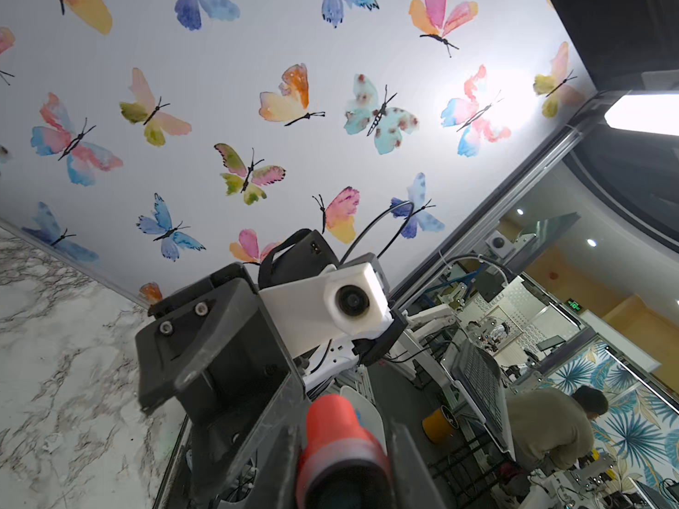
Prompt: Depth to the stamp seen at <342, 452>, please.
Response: 76 millimetres.

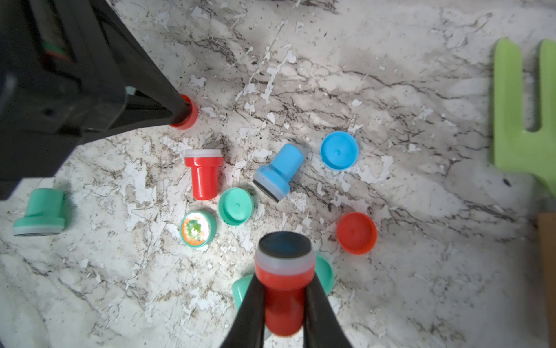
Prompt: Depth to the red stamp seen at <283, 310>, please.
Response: 76 millimetres.

